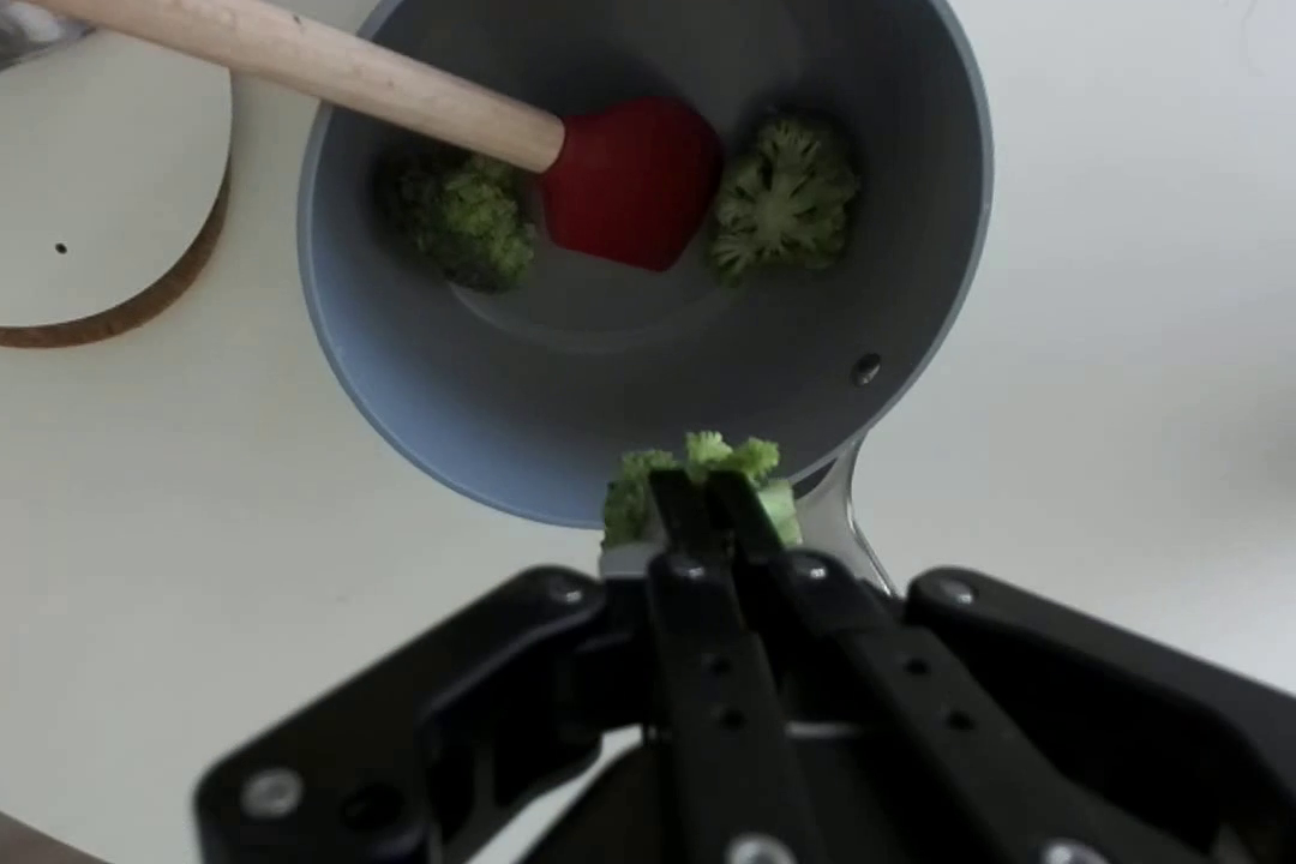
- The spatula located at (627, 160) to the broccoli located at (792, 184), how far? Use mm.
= 76
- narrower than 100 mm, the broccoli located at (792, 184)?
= Yes
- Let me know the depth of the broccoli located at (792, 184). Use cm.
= 33.4
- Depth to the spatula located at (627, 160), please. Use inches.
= 11.7
